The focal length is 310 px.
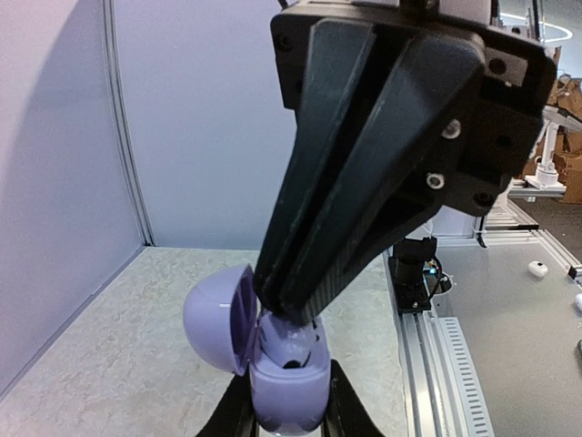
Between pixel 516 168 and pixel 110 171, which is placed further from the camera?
pixel 110 171

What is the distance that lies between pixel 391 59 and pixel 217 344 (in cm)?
9.0

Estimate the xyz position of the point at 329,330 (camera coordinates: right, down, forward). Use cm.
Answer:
(7.6, 21.4, 54.0)

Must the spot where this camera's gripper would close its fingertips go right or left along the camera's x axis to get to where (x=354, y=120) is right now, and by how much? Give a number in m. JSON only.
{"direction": "right", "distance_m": 0.017}

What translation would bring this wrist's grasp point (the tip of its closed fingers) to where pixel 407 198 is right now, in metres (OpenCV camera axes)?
(0.040, -0.058, 0.008)

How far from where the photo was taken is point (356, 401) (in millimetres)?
69

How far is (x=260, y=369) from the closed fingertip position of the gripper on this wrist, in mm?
34

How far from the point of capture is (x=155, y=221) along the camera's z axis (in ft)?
3.084

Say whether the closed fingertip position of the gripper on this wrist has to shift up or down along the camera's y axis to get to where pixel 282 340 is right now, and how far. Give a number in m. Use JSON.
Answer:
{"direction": "up", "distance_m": 0.024}

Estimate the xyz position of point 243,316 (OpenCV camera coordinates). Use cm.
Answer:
(-1.2, 2.6, 7.6)

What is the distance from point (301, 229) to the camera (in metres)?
0.066

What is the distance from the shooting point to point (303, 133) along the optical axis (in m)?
0.070

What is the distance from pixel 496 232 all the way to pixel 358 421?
950 mm

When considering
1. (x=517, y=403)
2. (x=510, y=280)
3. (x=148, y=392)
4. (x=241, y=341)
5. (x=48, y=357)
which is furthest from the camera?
(x=510, y=280)

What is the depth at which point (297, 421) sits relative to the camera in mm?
63

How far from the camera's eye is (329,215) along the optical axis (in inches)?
2.51

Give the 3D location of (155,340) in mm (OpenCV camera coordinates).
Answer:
(-259, 248, 536)

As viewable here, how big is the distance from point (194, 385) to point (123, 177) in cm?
67.2

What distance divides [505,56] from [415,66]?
0.040 meters

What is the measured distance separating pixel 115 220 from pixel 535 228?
1.309 meters

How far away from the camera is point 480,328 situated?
483mm

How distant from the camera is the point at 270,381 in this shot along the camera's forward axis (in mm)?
63

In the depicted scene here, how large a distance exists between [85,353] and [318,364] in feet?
2.113

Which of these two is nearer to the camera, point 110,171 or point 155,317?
point 155,317

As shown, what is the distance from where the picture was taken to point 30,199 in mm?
516

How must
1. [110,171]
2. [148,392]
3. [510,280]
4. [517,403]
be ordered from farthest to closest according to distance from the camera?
[110,171]
[510,280]
[148,392]
[517,403]
